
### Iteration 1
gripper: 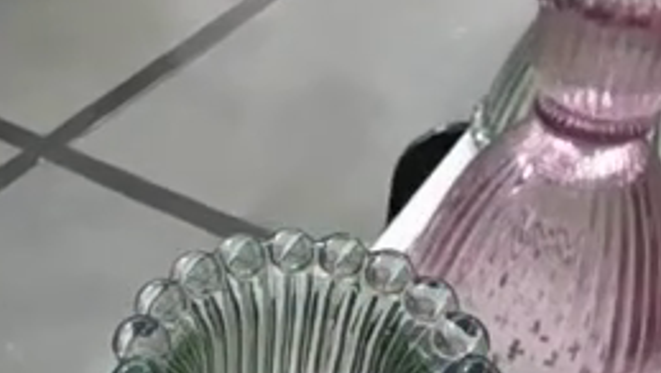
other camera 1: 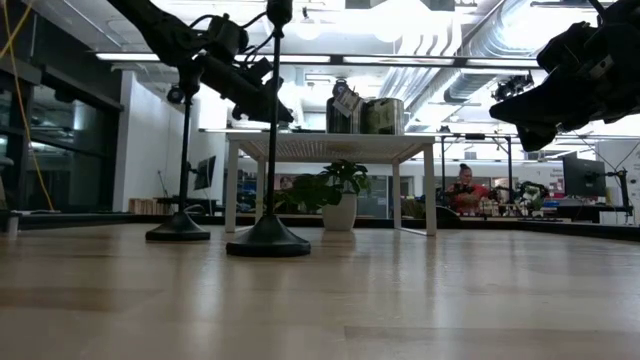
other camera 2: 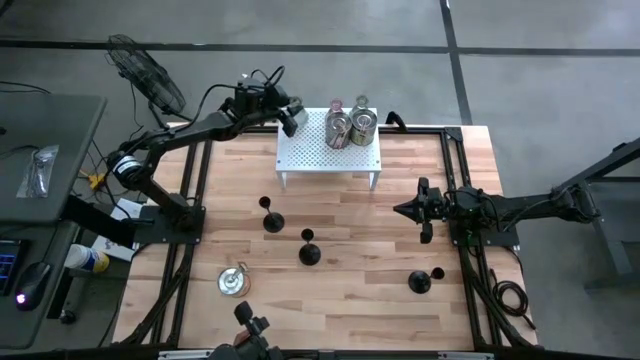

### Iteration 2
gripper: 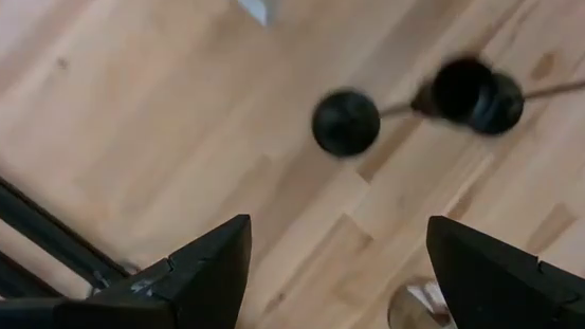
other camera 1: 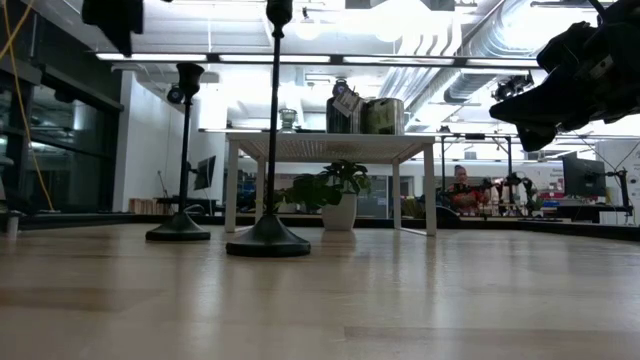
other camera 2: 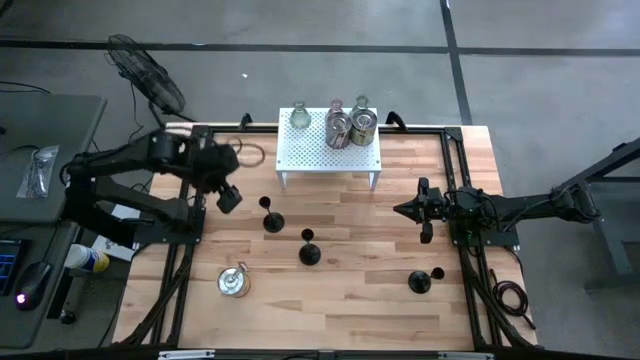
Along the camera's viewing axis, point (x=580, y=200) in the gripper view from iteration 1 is 0.6 ft out.
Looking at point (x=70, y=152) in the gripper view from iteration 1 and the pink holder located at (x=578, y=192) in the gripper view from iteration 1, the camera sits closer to the pink holder located at (x=578, y=192) in the gripper view from iteration 1.
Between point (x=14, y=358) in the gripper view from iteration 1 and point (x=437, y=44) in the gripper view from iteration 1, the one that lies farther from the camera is point (x=437, y=44) in the gripper view from iteration 1.
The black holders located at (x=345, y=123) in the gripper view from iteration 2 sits 1.2 ft from the camera.
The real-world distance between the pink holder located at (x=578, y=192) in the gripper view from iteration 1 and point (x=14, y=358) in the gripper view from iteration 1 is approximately 5.2 ft.
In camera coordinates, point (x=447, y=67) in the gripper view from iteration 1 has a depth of 8.4 ft.
